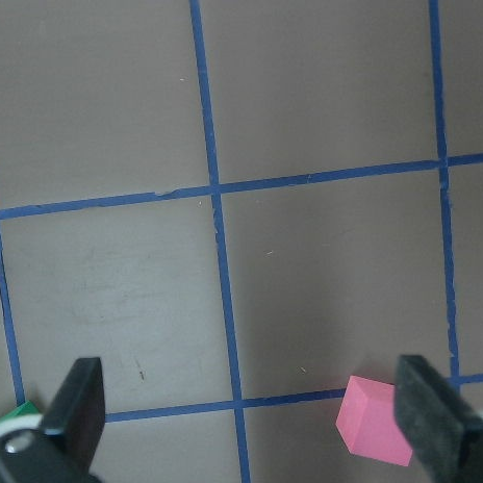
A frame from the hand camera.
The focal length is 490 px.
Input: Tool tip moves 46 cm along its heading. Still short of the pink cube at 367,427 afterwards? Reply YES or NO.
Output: NO
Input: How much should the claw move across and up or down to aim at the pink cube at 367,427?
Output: The lateral and vertical move bringing the gripper in line with the pink cube at 367,427 is 13.2 cm to the right and 19.6 cm down.
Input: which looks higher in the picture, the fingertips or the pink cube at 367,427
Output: In the picture, the fingertips appear higher than the pink cube at 367,427.
